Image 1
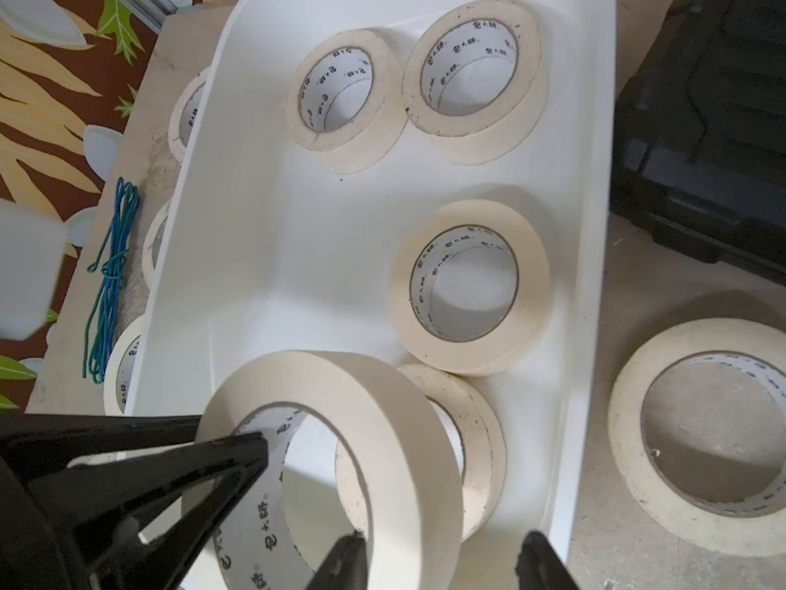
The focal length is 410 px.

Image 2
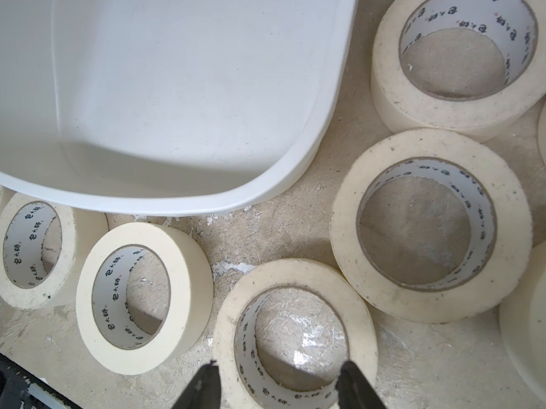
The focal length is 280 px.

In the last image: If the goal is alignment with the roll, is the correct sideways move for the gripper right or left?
right

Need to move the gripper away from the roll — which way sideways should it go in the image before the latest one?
left

